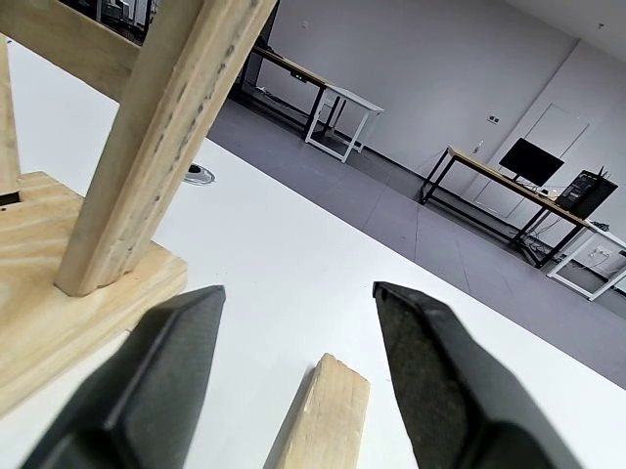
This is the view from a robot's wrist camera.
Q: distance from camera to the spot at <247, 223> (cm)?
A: 32.1 centimetres
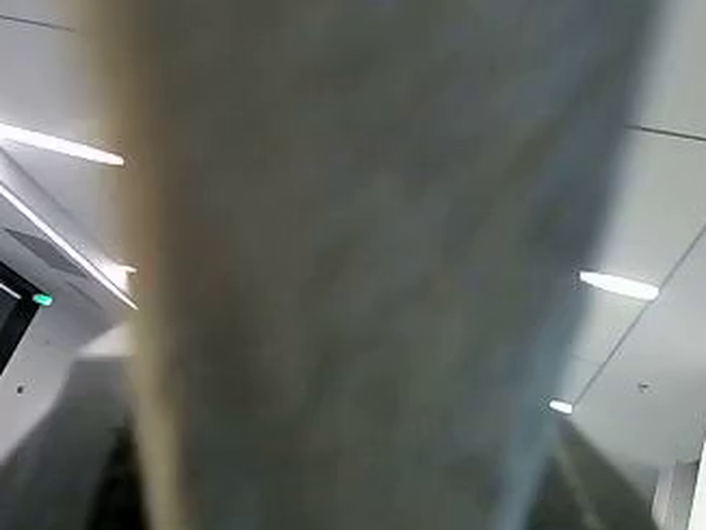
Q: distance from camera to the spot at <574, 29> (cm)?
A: 4.5 centimetres
